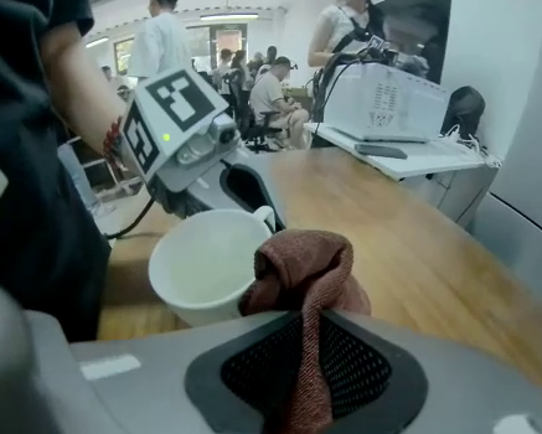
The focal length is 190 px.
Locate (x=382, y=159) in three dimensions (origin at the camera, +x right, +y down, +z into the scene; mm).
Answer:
(310, -167, 453)

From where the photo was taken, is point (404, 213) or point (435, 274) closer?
point (435, 274)

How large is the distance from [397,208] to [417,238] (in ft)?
0.27

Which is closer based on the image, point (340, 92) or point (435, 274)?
point (435, 274)

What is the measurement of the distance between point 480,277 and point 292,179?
0.41 meters

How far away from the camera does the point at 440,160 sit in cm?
46.4

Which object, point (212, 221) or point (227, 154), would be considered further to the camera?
point (227, 154)

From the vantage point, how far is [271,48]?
248.6cm

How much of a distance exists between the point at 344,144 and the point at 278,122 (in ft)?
6.51

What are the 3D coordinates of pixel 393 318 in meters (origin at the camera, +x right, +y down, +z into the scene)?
(0.129, 0.113, 0.160)

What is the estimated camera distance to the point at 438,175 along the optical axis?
104.5 cm

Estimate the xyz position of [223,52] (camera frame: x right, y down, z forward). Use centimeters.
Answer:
(-121.6, -360.9, 342.5)

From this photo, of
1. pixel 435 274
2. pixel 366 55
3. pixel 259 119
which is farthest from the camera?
pixel 259 119

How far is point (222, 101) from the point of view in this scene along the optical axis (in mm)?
177

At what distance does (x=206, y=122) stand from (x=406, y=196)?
0.40 metres

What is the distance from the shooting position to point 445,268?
0.19m

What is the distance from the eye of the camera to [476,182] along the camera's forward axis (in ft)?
2.21

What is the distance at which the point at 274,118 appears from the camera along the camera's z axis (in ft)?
7.45

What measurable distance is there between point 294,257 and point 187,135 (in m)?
0.13

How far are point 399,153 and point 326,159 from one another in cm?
23.3

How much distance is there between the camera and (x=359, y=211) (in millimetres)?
311

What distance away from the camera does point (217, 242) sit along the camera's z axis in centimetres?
15.1

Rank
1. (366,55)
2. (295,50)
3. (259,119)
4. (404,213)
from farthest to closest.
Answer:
(295,50)
(259,119)
(366,55)
(404,213)
